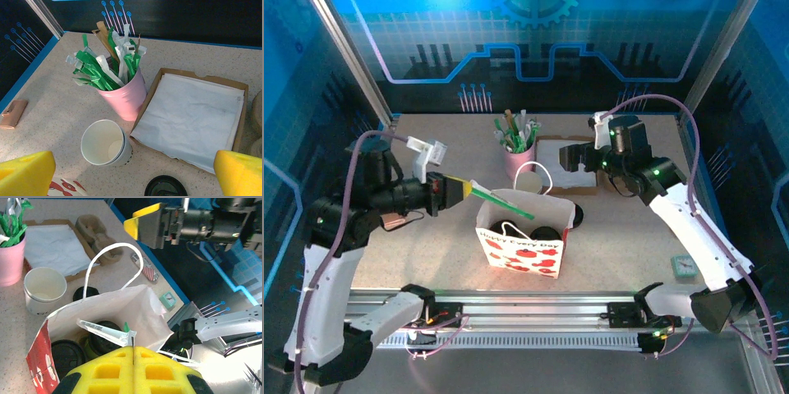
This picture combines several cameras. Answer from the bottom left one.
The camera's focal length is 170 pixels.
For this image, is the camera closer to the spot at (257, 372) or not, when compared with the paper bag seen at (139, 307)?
No.

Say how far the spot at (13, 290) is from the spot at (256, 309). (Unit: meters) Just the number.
0.661

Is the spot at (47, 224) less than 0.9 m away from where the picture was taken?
Yes.

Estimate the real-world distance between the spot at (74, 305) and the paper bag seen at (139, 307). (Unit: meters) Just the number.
0.166

